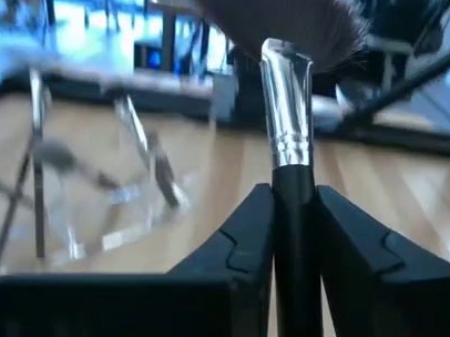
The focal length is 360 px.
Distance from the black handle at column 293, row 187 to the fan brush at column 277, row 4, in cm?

6cm

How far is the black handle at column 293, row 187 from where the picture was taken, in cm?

10cm

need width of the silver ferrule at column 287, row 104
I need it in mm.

14mm

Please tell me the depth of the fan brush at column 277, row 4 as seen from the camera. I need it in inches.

5in

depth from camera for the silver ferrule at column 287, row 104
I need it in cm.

11cm

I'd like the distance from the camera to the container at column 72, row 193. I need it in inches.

14in

